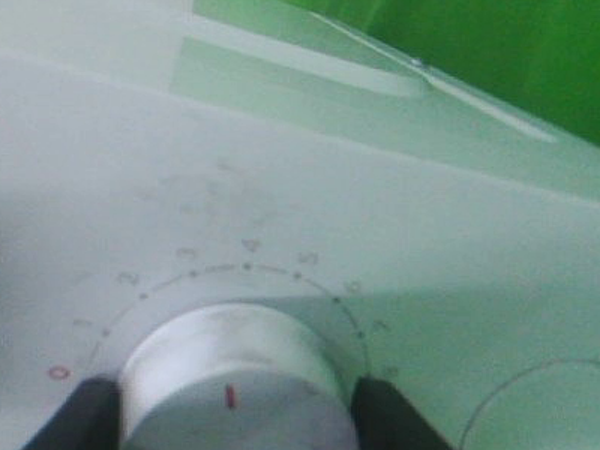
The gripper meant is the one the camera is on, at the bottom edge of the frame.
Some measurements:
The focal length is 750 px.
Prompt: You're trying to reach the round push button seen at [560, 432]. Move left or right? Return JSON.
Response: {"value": "right"}

